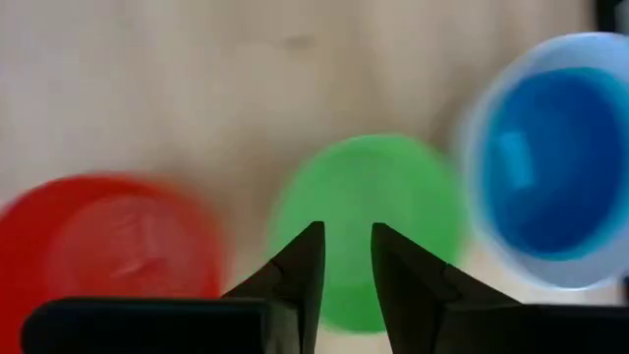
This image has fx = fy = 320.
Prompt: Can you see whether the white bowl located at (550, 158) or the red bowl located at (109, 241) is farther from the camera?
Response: I think the white bowl.

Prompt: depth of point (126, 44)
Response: Somewhere near 194mm.

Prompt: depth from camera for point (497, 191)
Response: Close to 244mm.

